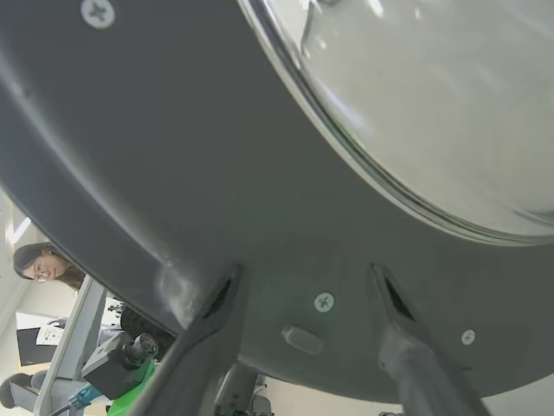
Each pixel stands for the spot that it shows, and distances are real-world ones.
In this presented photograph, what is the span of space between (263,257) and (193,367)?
62 mm

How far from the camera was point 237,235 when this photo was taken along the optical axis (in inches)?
4.54

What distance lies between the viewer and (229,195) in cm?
11.3

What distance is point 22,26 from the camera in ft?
0.305

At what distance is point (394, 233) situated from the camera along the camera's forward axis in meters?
0.121

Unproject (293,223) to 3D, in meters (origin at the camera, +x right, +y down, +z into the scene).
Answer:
(0.006, 0.006, 0.120)

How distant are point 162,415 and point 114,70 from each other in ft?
0.300

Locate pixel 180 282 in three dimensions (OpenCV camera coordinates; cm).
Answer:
(-3.2, 2.5, 11.1)

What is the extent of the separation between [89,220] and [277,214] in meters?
0.057

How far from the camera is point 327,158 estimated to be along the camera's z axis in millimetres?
116

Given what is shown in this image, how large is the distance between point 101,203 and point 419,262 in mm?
114

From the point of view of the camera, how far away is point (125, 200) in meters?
0.098

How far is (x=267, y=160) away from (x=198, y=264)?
41mm

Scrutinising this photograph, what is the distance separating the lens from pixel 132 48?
10.1cm

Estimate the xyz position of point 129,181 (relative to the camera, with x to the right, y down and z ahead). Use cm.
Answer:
(-4.2, -0.7, 9.9)

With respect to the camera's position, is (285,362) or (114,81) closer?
(114,81)

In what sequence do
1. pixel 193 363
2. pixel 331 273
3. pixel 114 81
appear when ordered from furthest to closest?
pixel 331 273, pixel 114 81, pixel 193 363

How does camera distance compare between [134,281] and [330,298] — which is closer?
[134,281]

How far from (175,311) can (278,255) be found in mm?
39

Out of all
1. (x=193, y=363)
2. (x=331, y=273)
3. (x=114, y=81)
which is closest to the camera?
(x=193, y=363)

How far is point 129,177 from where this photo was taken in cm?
9.9

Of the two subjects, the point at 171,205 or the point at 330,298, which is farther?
the point at 330,298

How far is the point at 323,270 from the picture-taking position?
0.125 m
